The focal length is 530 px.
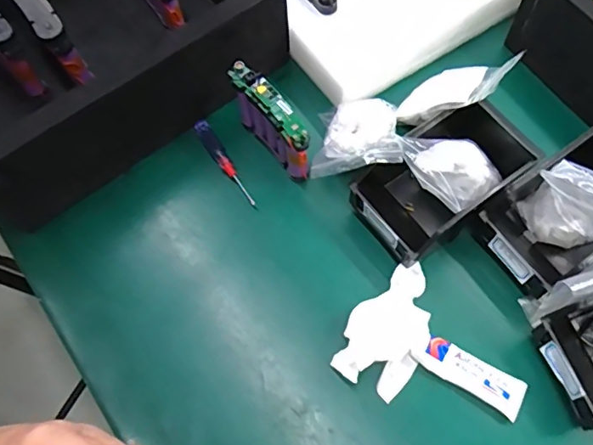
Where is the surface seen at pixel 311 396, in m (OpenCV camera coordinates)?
(0.015, 0.163, 0.497)

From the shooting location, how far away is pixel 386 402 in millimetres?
489

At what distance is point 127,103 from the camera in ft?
1.80

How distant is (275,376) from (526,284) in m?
0.26

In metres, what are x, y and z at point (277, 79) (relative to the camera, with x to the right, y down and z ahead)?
(-0.024, -0.187, 0.690)

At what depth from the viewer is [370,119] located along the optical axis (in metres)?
0.57

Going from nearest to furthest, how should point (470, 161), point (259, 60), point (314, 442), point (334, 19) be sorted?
point (314, 442)
point (470, 161)
point (259, 60)
point (334, 19)

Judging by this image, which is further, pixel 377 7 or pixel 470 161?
pixel 377 7

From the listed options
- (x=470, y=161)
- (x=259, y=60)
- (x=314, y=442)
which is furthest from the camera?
(x=259, y=60)

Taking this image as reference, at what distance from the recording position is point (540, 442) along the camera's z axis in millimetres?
473

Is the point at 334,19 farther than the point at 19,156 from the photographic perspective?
Yes

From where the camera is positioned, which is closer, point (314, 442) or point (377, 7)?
point (314, 442)

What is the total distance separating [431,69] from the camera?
2.157 feet

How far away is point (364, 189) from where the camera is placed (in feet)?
1.82

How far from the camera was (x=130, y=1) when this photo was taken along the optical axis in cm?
73.0

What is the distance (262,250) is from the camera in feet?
1.90

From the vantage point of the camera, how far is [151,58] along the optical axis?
53.8cm

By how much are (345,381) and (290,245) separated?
0.16 m

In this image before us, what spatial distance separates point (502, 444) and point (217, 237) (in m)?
0.35

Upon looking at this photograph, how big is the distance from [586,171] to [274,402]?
365 millimetres

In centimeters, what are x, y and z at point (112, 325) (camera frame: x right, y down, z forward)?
(-18.1, 10.2, 54.0)

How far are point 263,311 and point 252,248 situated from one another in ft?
0.24

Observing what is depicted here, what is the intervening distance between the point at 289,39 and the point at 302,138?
0.19 meters
